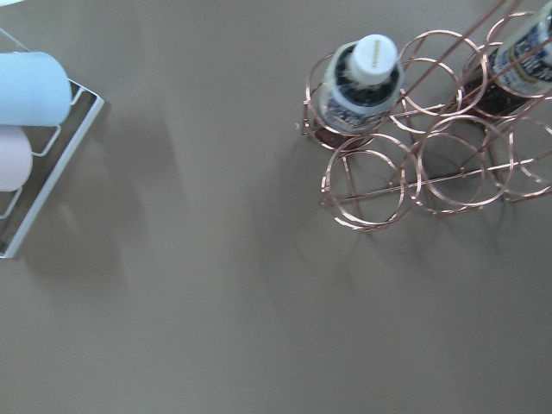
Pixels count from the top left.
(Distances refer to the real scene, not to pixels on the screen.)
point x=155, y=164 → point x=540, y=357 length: 0.504 meters
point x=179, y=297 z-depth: 0.476 meters
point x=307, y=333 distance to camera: 0.466 meters
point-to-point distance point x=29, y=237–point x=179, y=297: 0.201 meters
